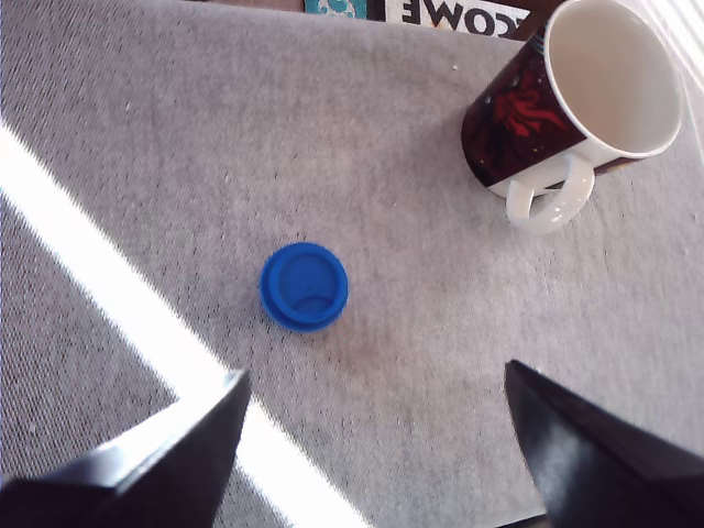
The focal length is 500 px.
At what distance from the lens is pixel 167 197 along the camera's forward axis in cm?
23.0

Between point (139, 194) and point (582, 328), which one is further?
point (582, 328)

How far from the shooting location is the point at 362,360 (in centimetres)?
24.9

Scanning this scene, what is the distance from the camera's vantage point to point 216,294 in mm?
230

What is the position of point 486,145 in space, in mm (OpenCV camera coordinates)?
(72, -65, 276)

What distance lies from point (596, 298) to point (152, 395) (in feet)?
0.840

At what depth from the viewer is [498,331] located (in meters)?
0.280

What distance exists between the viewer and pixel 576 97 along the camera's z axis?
277 millimetres

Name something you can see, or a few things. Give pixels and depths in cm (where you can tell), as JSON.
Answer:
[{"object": "red coffee cup", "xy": [579, 105]}, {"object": "blue coffee capsule", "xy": [304, 287], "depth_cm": 20.2}]

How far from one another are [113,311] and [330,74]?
163mm

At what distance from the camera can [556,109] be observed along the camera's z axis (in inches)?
8.91

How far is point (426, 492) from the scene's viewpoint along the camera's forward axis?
0.247m

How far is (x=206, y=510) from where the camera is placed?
0.106 meters

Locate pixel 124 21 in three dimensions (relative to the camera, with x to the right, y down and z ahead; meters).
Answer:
(-0.109, -0.114, 0.237)

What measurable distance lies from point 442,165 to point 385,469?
16.6cm

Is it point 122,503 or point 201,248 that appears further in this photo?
point 201,248

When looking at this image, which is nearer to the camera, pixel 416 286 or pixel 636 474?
pixel 636 474

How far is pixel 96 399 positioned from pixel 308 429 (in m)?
0.092
